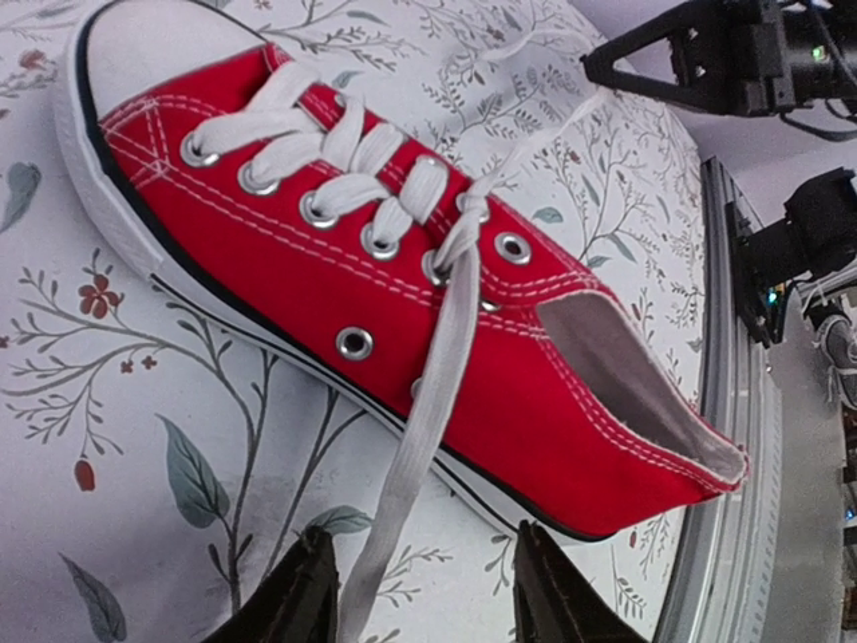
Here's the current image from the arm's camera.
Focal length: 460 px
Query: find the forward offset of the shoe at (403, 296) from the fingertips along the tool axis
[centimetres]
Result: For the fingertips to be even with the shoe at (403, 296), the arm must advance 3.0 cm.
